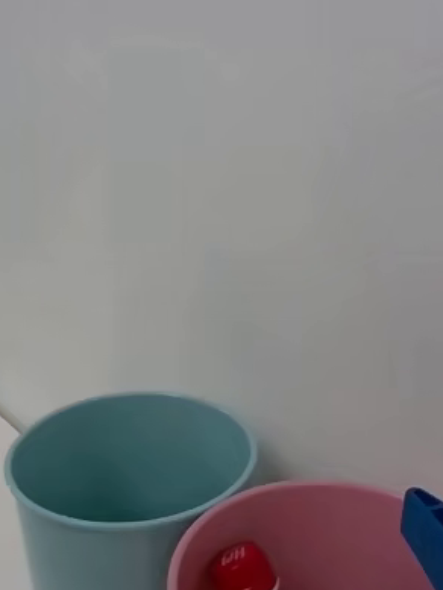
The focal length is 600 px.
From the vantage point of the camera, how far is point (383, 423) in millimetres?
362

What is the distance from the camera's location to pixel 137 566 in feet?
1.062

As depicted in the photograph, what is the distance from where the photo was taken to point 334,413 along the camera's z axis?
1.273 feet

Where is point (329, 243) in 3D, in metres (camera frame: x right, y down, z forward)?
(0.064, -0.030, 0.365)

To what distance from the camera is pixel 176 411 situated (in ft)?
1.502

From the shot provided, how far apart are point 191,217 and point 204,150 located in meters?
0.051

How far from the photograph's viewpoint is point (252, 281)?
1.380 ft

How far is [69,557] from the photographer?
12.94 inches

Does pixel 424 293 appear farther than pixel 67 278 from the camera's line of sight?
No

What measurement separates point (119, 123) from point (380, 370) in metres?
0.296

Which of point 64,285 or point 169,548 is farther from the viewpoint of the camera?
point 64,285

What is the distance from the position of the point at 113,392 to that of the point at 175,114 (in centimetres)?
29.5

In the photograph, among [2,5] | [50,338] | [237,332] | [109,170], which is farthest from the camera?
[50,338]

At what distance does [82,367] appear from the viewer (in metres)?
0.650

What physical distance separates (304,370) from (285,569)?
12.6 cm

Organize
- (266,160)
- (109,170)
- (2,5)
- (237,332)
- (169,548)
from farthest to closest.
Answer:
1. (2,5)
2. (109,170)
3. (237,332)
4. (266,160)
5. (169,548)

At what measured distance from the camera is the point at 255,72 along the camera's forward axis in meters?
0.381

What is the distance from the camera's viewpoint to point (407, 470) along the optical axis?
1.165ft

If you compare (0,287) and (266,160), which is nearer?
(266,160)

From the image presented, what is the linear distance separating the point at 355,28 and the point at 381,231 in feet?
0.348

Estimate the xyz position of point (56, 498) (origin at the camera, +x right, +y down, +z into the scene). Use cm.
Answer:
(-12.1, 15.0, 42.3)

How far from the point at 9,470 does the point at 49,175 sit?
0.345 meters

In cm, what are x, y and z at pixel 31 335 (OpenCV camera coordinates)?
(-24.2, 5.2, 74.1)
